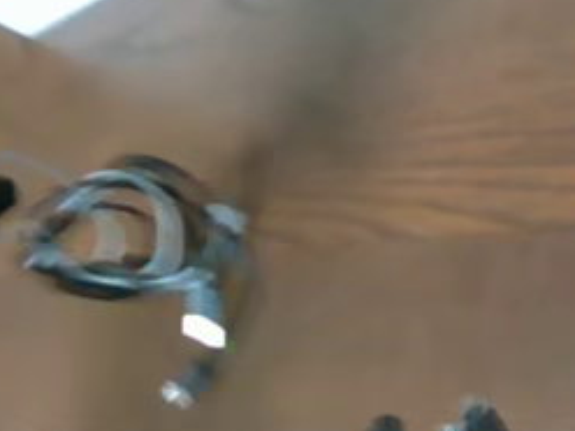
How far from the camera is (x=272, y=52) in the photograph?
62.2cm

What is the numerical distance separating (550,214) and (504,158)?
48 mm

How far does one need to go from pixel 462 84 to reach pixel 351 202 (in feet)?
0.344

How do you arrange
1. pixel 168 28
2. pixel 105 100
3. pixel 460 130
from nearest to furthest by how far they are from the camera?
pixel 460 130 < pixel 168 28 < pixel 105 100

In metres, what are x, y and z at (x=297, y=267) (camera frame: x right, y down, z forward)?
(0.009, 0.035, 0.510)

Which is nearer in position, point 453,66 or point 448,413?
point 448,413

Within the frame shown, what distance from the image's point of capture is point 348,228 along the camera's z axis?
0.484 m

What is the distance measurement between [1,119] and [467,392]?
87.4cm

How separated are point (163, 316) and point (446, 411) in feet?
0.963

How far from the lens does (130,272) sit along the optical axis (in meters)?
0.467

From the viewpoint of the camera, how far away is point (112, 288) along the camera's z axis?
1.568 ft

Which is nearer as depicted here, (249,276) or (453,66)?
(453,66)

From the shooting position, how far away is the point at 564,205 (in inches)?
14.39

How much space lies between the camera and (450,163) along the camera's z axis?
434mm

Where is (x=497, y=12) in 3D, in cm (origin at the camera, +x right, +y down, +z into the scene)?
(12.8, -12.4, 44.6)

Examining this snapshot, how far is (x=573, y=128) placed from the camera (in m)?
0.376

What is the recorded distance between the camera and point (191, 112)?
694 mm

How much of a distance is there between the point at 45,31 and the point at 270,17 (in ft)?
1.762

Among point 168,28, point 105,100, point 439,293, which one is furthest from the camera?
point 105,100

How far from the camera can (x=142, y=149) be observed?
739 mm

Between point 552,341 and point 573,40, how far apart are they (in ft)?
0.547

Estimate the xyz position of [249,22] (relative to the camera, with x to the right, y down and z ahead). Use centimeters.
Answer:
(-3.0, -16.8, 66.8)

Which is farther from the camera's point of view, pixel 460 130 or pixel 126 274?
pixel 126 274
